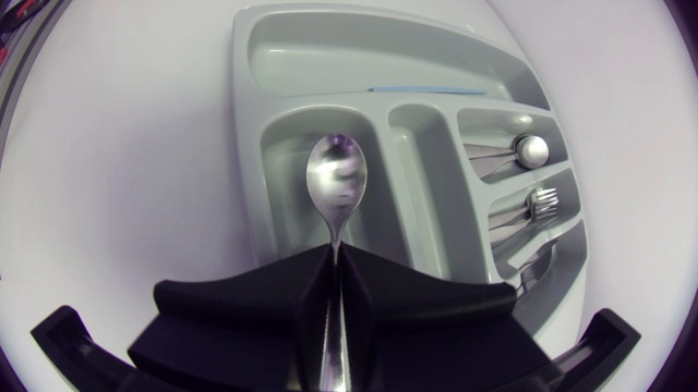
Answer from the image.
What's the distance to the steel spoon @ <334, 191> from the camera position?
[a] 11.1 cm
[b] 6.7 cm
-> a
Guess how far pixel <383, 154> is from the lens.
[a] 7.0 cm
[b] 12.1 cm
-> b
Would pixel <354, 57> be more than 8 cm from the camera in this shot?
[a] No
[b] Yes
-> b
How far does pixel <479, 32> lie from the point of view of this shot?
[a] 11.6 cm
[b] 16.4 cm
[c] 23.1 cm
[d] 32.7 cm
-> d
If I'm looking through this camera, how far away is pixel <374, 21>?
[a] 4.0 cm
[b] 2.0 cm
[c] 15.6 cm
[d] 7.9 cm
-> c
